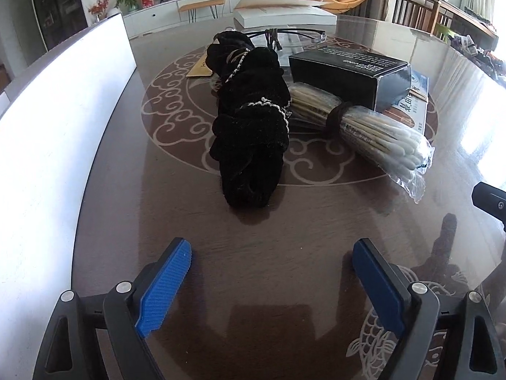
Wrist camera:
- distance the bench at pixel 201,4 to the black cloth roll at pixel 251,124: 265 cm
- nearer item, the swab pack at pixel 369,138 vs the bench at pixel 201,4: the swab pack
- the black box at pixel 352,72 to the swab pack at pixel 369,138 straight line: 5 cm
